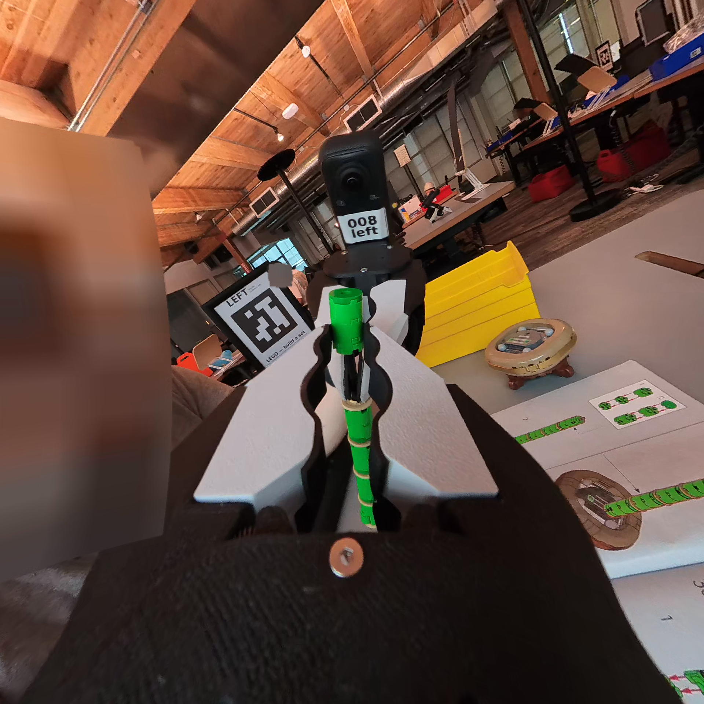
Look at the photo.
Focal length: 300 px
distance from camera to the spot at pixel column 211, row 95? No need to be exact. Tell me briefly. Answer: The depth of the spot at pixel column 211, row 95 is 2.5 m.
distance from camera to the spot at pixel column 170, row 84? No need to be exact. Tell me briefly. Answer: The depth of the spot at pixel column 170, row 84 is 2.5 m.
distance from camera to the spot at pixel column 147, row 63? No need to be exact. Tell me briefly. Answer: The depth of the spot at pixel column 147, row 63 is 2.4 m.
distance from camera to the spot at pixel column 689, row 157? No need to be exact. Tell me briefly. Answer: The depth of the spot at pixel column 689, row 157 is 2.4 m.
